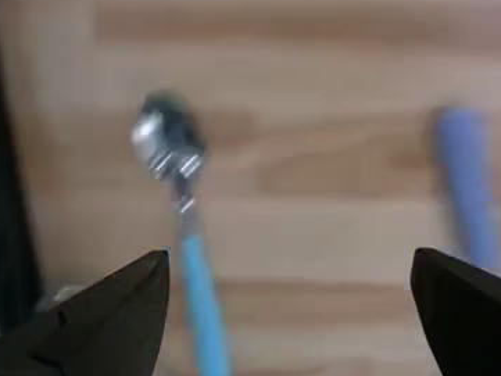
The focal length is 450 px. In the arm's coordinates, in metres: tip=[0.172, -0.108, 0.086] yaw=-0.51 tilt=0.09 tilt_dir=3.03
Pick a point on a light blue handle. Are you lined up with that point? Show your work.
Light blue handle: pixel (207, 321)
Where the gripper would land: (294, 148)
Error right in the picture: about -0.042 m
Error up in the picture: about -0.093 m
Picture right, in the arm's axes = (cos(yaw), sin(yaw)) = (cos(-0.51), sin(-0.51)) = (0.873, -0.488)
Picture up, in the arm's axes = (-sin(yaw), cos(yaw)) = (0.488, 0.873)
Move = error right * picture right + error up * picture up = -0.042 * (0.873, -0.488) + (-0.093) * (0.488, 0.873) = (-0.082, -0.061) m
New position = tip + move = (0.172, -0.108) + (-0.082, -0.061) = (0.090, -0.169) m
Length of the move = sqrt((-0.082)^2 + (-0.061)^2) = 0.102 m
Lined up (within 0.02 m)? 0.102 >= 0.02, so no
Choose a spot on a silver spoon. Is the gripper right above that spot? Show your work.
Silver spoon: pixel (170, 144)
Where the gripper would land: (294, 148)
Error right in the picture: about -0.056 m
Error up in the picture: about 0.001 m
Picture right, in the arm's axes = (cos(yaw), sin(yaw)) = (cos(-0.51), sin(-0.51)) = (0.873, -0.488)
Picture up, in the arm's axes = (-sin(yaw), cos(yaw)) = (0.488, 0.873)
Move = error right * picture right + error up * picture up = -0.056 * (0.873, -0.488) + 0.001 * (0.488, 0.873) = (-0.048, 0.028) m
New position = tip + move = (0.172, -0.108) + (-0.048, 0.028) = (0.124, -0.080) m
Length of the move = sqrt((-0.048)^2 + 0.028^2) = 0.056 m
Lined up (within 0.02 m)? 0.056 >= 0.02, so no
